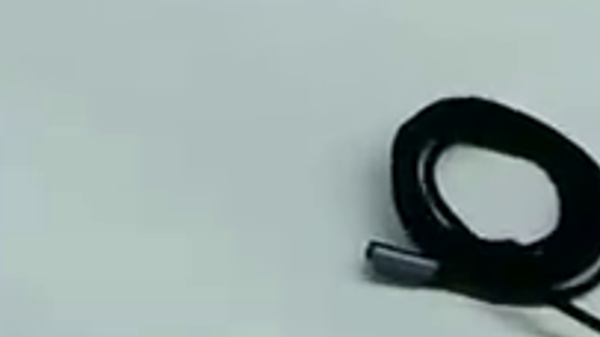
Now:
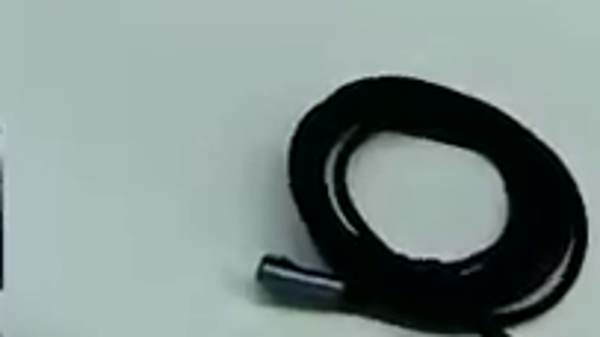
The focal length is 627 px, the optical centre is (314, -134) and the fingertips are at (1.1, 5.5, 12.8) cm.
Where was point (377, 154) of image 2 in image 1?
[455, 162]
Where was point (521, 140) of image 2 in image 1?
[573, 152]
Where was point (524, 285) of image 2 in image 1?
[575, 267]
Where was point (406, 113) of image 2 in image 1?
[478, 130]
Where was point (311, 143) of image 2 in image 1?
[407, 150]
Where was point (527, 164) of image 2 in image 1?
[577, 174]
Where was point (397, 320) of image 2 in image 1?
[477, 294]
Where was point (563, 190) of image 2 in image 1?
out of view
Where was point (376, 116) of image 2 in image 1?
[453, 131]
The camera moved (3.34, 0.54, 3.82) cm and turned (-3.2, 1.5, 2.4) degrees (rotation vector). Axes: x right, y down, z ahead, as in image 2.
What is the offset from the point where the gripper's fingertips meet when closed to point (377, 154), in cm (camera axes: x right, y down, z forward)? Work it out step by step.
In image 1: (455, 162)
Lens distortion: too large to triangulate
Estimated depth: about 19.8 cm
Right of the camera: about 2.1 cm
Down from the camera: about 9.9 cm
From the fingertips = (right, down, depth) - fingertips = (2.1, 9.9, 19.8) - (1.1, 5.5, 12.8) = (1.0, 4.4, 7.0) cm
Between the fingers? no
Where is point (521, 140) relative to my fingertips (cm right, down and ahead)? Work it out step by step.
In image 1: (573, 152)
Lens distortion: too large to triangulate
Estimated depth: about 19.4 cm
Right of the camera: about 7.2 cm
Down from the camera: about 9.5 cm
From the fingertips = (right, down, depth) - fingertips = (7.2, 9.5, 19.4) - (1.1, 5.5, 12.8) = (6.1, 4.0, 6.6) cm
Between the fingers? no
